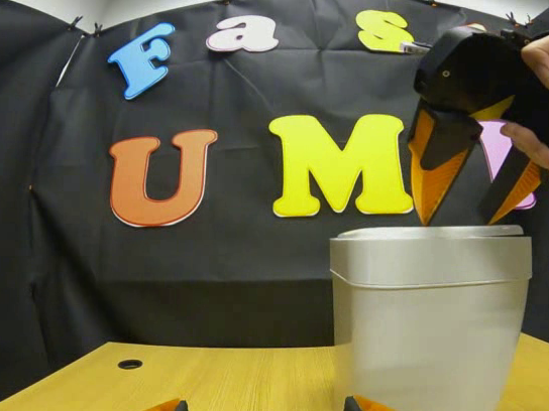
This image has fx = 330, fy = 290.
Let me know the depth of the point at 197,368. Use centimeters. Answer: About 51.3 cm.
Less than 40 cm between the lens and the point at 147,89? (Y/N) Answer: N
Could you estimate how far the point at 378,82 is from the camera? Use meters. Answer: The depth is 0.840 m.
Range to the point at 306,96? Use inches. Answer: 32.7 in.
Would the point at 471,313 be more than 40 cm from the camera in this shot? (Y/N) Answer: N
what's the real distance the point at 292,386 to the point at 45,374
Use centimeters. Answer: 72.3 cm
